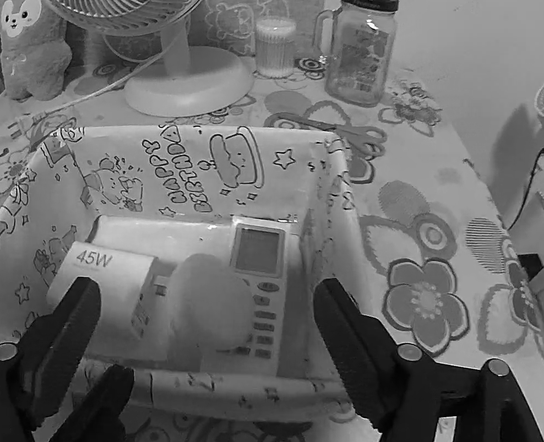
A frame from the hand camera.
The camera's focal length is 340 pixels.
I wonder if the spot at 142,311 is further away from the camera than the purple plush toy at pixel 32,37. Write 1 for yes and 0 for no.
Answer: 0
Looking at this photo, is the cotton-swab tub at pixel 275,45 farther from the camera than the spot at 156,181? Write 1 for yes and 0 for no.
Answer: 1
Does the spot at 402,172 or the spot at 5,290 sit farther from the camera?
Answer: The spot at 402,172.
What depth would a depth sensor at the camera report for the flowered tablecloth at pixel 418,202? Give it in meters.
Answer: 0.31 m.
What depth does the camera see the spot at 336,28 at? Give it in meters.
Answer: 0.35 m.
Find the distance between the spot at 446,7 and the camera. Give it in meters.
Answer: 0.42 m.
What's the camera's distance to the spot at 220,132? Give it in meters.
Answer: 0.20 m.
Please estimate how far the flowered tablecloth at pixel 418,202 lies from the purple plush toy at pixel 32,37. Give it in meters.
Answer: 0.52 m.
